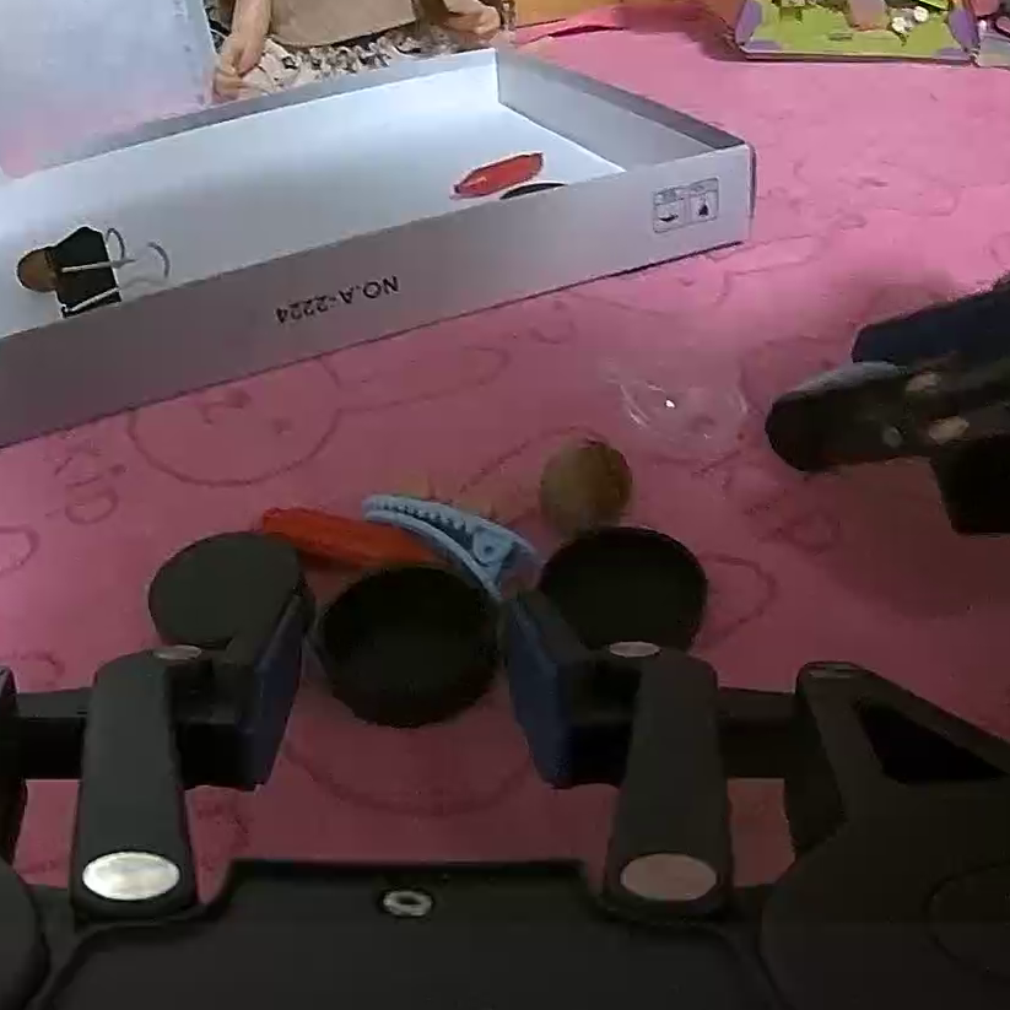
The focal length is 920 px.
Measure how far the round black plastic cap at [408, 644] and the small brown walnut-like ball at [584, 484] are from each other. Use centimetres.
Around 5.1 centimetres.
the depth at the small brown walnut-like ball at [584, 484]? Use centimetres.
Around 19.0 centimetres.
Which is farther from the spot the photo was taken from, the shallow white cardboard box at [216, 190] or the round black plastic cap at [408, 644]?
The shallow white cardboard box.
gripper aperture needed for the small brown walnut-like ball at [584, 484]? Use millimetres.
Around 20 millimetres.
